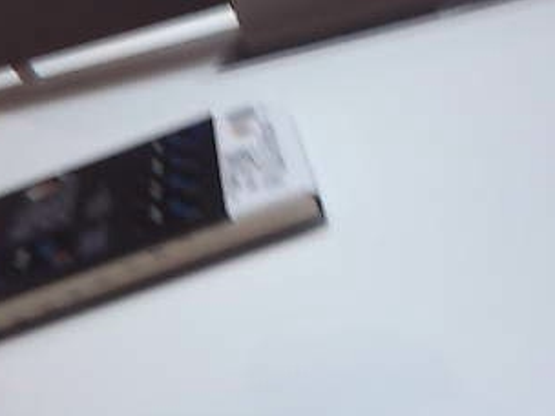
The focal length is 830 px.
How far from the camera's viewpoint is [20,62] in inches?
39.01

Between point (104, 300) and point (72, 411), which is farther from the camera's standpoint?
point (104, 300)

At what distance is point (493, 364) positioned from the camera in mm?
338

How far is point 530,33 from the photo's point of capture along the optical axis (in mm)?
613

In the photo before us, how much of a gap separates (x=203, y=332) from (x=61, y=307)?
111 mm

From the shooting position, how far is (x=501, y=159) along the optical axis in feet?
1.550

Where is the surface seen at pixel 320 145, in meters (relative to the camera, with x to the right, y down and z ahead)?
(0.029, -0.043, 0.569)

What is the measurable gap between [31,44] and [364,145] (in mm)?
567

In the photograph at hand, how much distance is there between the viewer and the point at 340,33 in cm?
76.1

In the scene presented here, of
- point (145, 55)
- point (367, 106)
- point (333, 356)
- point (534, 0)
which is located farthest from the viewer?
point (145, 55)

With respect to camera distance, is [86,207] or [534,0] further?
[534,0]

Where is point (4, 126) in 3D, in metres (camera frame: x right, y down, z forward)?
(-0.296, -0.088, 0.885)

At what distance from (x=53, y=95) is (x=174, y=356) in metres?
0.584

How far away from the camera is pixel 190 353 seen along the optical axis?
1.352ft

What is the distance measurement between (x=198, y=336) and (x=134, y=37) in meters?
0.674

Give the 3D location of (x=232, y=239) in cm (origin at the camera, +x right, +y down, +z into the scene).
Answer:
(-2.6, 1.8, 47.6)

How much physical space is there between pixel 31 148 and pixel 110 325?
378 millimetres

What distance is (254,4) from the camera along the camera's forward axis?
0.838m

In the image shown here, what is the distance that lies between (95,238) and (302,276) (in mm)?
143

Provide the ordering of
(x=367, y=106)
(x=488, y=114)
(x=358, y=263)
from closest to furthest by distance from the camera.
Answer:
1. (x=358, y=263)
2. (x=488, y=114)
3. (x=367, y=106)

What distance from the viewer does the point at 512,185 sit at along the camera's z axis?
1.464 feet

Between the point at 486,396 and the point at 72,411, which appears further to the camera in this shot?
the point at 72,411

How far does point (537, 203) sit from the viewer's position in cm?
42.5
